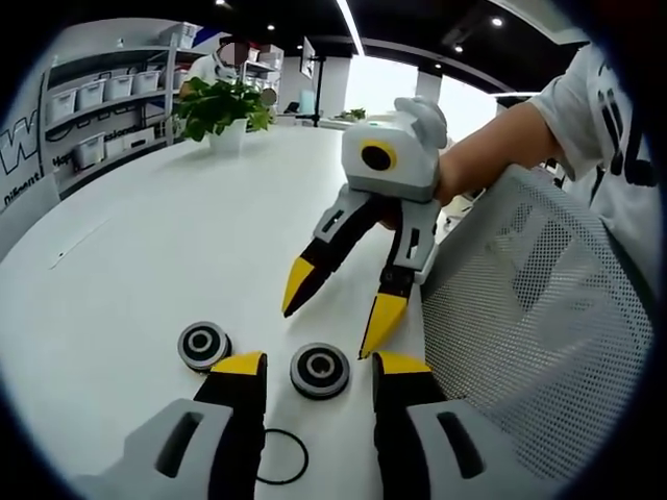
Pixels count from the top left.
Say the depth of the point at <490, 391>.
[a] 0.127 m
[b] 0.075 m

[a]

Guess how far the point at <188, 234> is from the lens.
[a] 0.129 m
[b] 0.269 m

[b]

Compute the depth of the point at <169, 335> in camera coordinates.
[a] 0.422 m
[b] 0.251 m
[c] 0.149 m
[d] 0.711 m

[c]

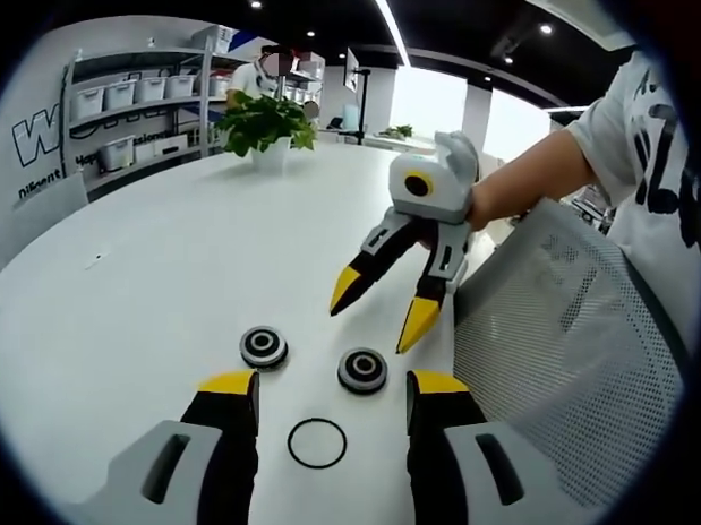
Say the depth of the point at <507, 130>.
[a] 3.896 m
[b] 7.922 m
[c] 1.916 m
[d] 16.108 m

[a]

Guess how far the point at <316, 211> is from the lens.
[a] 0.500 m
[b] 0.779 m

[a]

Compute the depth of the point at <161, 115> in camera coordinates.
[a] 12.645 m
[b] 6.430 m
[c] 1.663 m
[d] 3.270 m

[c]

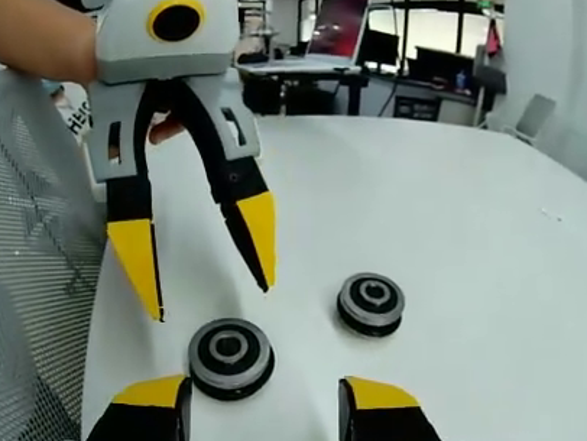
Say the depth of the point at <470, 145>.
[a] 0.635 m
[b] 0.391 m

[a]

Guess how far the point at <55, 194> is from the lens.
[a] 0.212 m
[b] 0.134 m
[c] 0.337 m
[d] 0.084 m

[a]

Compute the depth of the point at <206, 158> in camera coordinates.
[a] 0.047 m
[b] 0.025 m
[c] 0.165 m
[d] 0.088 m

[c]

